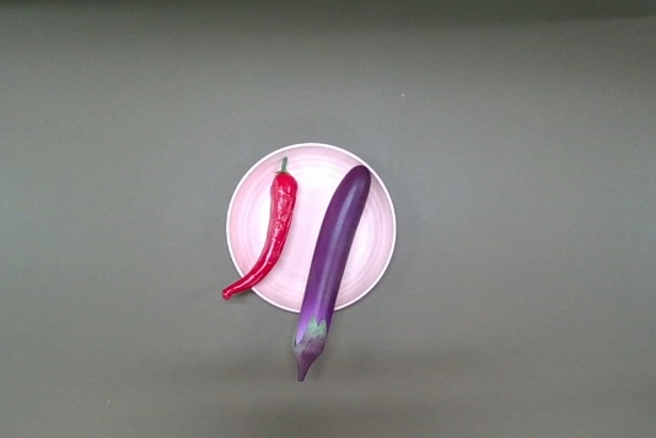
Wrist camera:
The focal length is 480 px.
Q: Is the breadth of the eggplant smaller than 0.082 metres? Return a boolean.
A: True
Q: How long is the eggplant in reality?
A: 0.24 metres.
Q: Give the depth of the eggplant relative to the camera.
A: 0.54 metres.
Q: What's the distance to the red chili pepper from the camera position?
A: 0.55 metres.
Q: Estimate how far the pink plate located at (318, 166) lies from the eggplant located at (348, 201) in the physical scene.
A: 0.07 metres.
